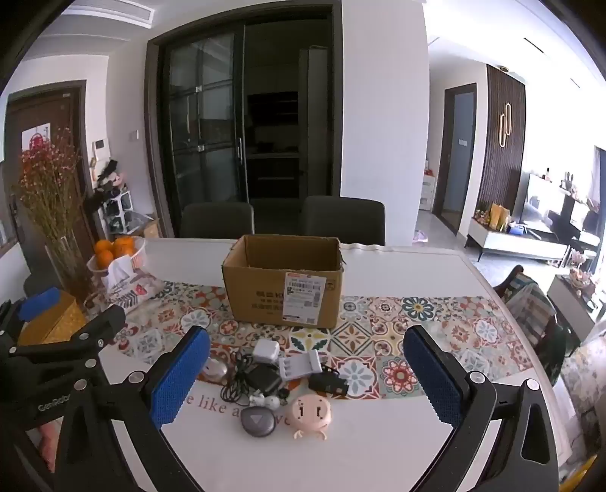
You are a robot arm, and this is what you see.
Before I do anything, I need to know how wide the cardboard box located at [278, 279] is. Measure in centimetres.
23.3 cm
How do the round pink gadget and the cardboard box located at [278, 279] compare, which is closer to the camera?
the round pink gadget
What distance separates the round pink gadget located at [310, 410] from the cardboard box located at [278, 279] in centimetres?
24.2 cm
